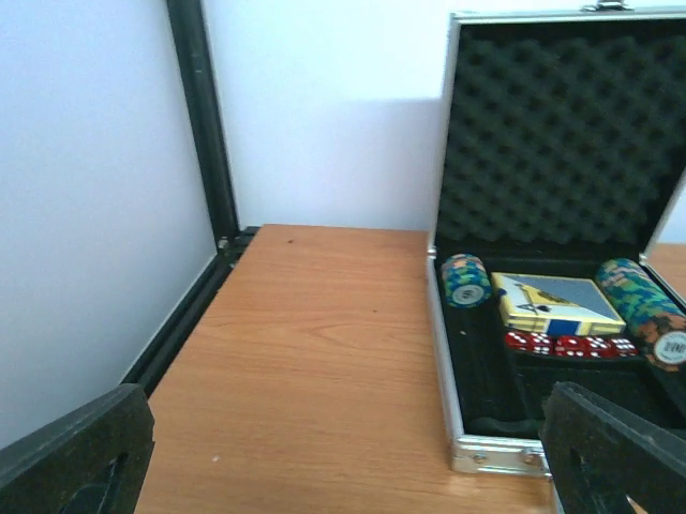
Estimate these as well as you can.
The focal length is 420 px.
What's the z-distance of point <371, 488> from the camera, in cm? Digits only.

24.7

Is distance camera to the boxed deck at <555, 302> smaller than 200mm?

No

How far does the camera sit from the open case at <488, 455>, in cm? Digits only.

24.2

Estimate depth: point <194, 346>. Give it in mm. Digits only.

355

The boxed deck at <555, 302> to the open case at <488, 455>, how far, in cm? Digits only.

16.2

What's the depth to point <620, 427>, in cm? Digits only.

7.0

